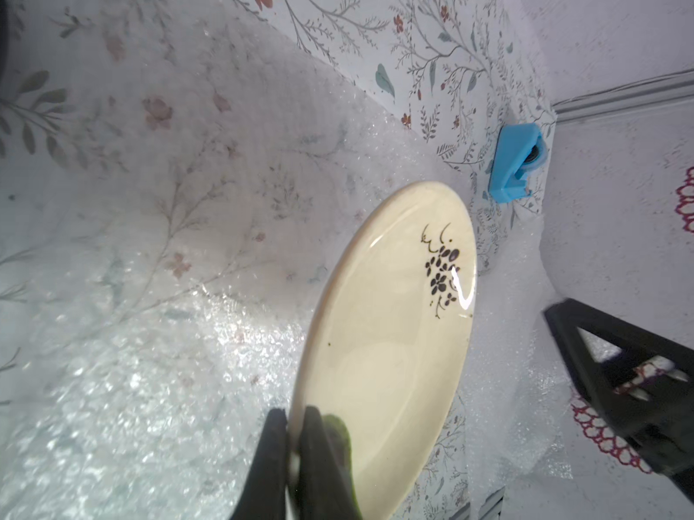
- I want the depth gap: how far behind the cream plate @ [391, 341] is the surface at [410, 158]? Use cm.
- About 13.9 centimeters.
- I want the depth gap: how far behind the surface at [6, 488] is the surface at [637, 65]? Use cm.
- About 46.3 centimeters.
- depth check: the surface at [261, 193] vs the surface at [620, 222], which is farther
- The surface at [620, 222].
